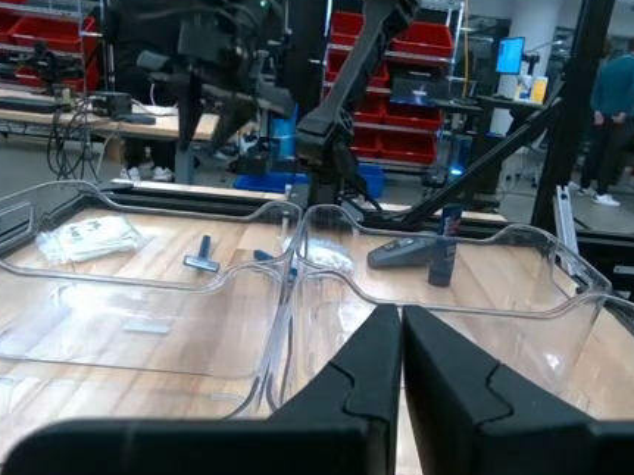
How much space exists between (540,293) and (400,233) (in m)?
0.23

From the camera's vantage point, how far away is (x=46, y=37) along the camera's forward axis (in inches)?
148.73

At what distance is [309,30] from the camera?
12.505 feet

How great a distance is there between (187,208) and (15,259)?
26.7cm

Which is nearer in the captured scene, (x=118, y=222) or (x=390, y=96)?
(x=118, y=222)

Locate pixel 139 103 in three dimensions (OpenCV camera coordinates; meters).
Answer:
(-0.844, -0.640, 2.366)

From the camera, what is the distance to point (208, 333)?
410 millimetres

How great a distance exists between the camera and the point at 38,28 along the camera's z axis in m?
3.76

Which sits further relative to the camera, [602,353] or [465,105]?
[465,105]

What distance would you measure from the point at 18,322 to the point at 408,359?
16.41 inches

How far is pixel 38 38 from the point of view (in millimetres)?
3773

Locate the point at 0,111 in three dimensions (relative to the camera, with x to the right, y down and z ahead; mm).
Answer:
(-1191, -479, 1910)

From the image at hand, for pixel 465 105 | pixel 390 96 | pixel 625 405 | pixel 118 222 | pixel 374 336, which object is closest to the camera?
pixel 374 336

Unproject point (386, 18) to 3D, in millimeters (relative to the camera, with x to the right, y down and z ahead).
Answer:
(106, -330, 715)

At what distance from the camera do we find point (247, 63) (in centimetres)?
51.4

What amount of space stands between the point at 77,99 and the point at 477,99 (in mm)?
2615

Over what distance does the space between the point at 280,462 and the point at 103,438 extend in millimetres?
13

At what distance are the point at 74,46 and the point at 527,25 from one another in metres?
3.53

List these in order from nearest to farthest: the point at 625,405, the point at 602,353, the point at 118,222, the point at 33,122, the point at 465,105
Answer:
the point at 625,405
the point at 602,353
the point at 118,222
the point at 33,122
the point at 465,105

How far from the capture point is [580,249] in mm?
745

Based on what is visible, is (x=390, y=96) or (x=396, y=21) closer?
(x=396, y=21)

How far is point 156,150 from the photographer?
2.39 meters

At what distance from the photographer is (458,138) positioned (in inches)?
142.27
